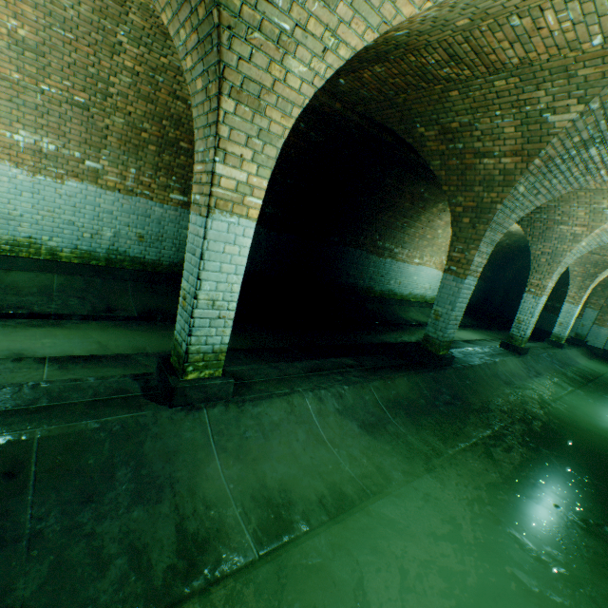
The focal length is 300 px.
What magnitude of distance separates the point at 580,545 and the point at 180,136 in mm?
8706

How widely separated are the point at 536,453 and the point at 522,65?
5.33 m

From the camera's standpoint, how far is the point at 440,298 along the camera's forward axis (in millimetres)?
6125

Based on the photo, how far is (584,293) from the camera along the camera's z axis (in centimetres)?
1185

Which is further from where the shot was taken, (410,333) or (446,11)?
(410,333)

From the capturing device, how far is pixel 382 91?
16.1ft

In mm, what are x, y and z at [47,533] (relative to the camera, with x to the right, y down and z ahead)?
(-1597, 1426, 1890)

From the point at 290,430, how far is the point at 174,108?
20.6 ft

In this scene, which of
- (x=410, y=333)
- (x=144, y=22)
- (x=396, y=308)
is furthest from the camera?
(x=396, y=308)

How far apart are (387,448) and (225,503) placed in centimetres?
204

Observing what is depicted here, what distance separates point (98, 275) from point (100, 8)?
444 cm

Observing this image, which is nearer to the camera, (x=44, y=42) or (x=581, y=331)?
(x=44, y=42)

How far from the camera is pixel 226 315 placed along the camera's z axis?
9.98 ft

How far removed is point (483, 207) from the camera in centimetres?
537

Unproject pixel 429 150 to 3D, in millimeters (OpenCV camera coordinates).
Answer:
(2302, -2805, 5559)

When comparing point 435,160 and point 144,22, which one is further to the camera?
point 435,160

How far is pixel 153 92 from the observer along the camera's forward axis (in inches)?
221

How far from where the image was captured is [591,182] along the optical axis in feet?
17.8

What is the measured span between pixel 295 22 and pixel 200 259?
194cm

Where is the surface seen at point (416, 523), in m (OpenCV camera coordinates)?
(1.06, 2.08, 2.87)

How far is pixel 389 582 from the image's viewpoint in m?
2.29

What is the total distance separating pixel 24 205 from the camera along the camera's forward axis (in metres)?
5.55

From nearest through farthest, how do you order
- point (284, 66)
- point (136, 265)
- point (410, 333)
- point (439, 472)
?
point (284, 66) < point (439, 472) < point (136, 265) < point (410, 333)
